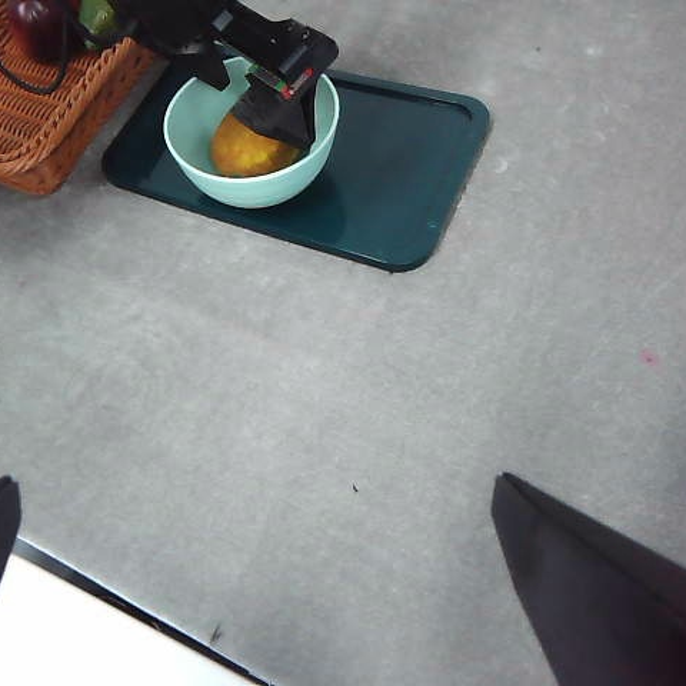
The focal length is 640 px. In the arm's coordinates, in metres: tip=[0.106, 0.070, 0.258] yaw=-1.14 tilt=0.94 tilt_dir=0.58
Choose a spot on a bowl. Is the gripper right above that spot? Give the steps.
Bowl: at (203, 152)
Spot straight below the gripper: (347, 649)
Gap right in the picture ≈ -0.078 m
Gap up in the picture ≈ 0.320 m
Picture right, in the arm's axes = (cos(yaw), sin(yaw)) = (cos(-1.14), sin(-1.14)) = (0.418, -0.909)
Picture up, in the arm's axes = (-sin(yaw), cos(yaw)) = (0.909, 0.418)
Move = gap right · picture right + gap up · picture up = -0.078 · (0.418, -0.909) + 0.320 · (0.909, 0.418) = (0.258, 0.205) m
Target = tip + move = (0.106, 0.070) + (0.258, 0.205) = (0.364, 0.275) m
Length of the move = √(0.258² + 0.205²) = 0.330 m
Lined up (within 0.02 m)? 0.330 ≥ 0.02, so no
